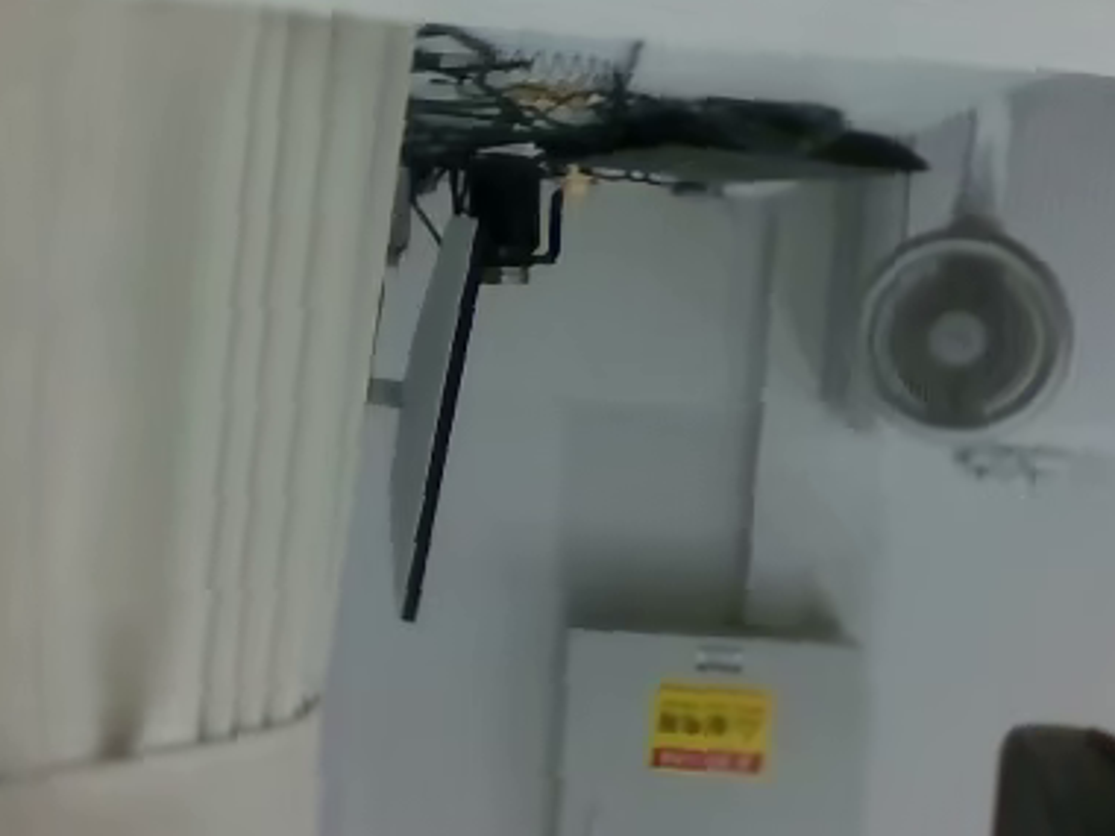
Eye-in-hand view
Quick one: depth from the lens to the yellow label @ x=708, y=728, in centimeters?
357.1
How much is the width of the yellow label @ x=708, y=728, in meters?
0.233
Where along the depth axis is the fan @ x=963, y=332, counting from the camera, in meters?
3.133
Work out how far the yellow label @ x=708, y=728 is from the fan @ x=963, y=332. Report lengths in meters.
0.982
